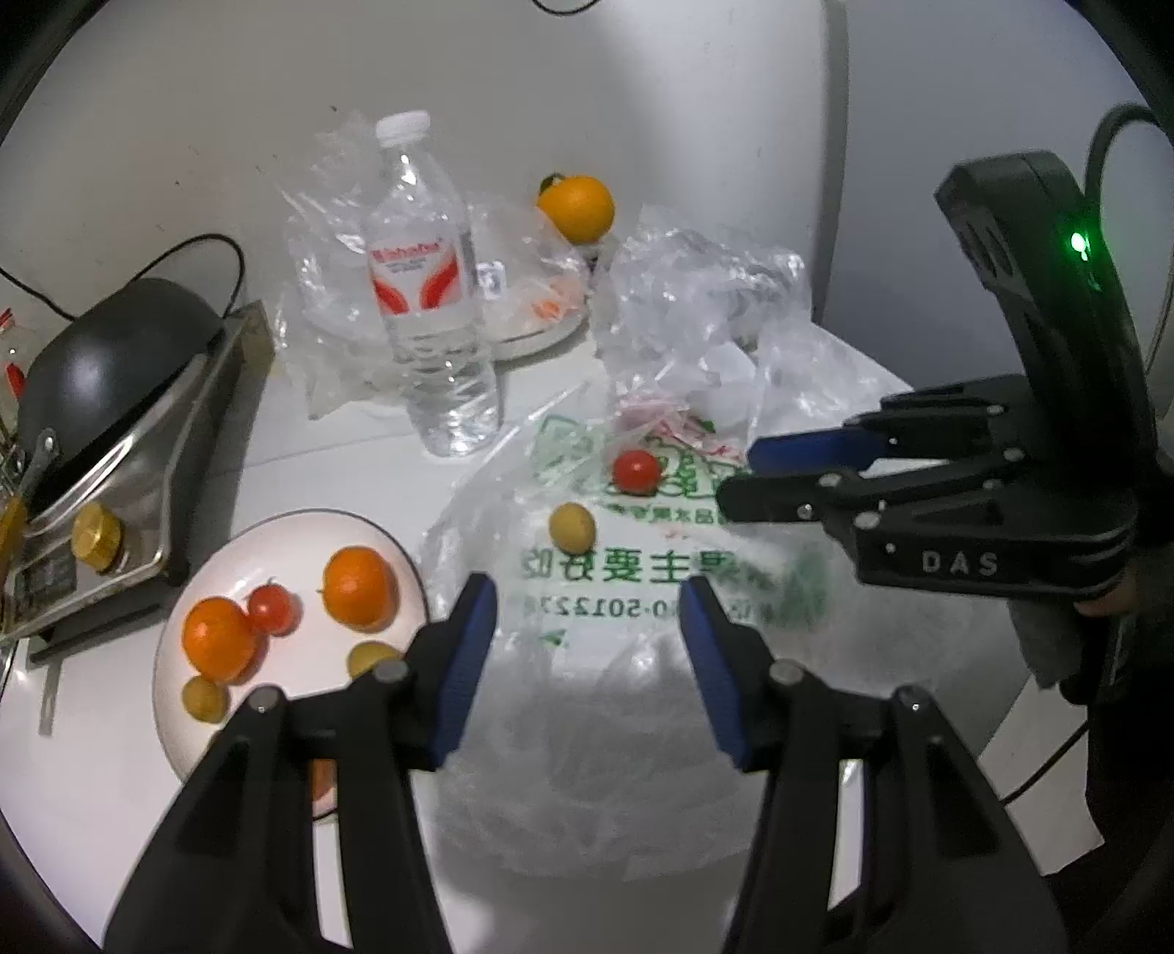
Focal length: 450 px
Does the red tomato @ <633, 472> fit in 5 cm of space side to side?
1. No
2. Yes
2
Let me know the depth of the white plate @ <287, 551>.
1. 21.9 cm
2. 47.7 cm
1
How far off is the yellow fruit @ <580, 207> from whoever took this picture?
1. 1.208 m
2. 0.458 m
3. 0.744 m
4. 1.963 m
2
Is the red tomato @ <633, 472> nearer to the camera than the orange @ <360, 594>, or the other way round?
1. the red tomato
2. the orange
2
